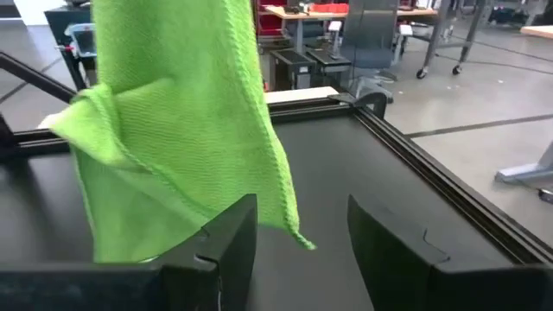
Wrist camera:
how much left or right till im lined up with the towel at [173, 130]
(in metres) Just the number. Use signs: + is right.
-0.063
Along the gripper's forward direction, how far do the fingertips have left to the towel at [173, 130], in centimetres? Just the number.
3.9
